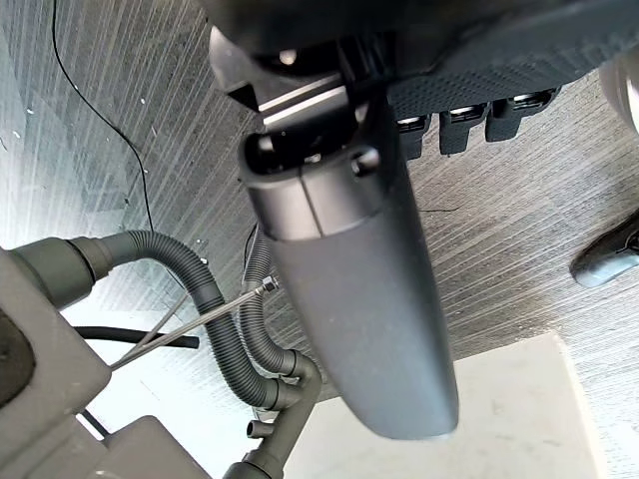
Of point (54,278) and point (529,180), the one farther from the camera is point (529,180).
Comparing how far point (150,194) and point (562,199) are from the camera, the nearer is point (562,199).
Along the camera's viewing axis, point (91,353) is 21.1 cm out.
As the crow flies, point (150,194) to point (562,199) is 96.6 cm.
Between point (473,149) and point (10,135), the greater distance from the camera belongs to point (10,135).
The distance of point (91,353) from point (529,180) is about 62.2 cm.
